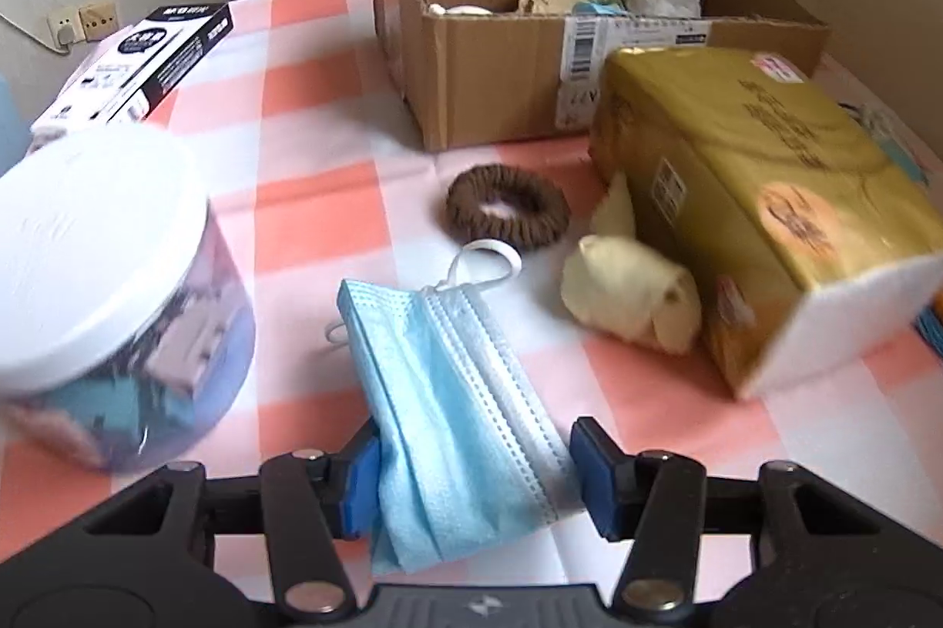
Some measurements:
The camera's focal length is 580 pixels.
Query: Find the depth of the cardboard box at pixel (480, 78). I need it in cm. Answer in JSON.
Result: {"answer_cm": 22.3}
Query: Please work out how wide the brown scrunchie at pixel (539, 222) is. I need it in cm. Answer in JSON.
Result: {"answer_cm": 4.6}
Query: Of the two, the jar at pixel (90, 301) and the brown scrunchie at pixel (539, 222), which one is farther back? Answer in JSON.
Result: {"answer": "brown scrunchie"}
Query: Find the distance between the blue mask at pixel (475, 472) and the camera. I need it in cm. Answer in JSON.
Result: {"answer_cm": 12.8}
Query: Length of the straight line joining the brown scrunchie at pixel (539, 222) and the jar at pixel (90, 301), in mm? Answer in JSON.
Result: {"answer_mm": 153}
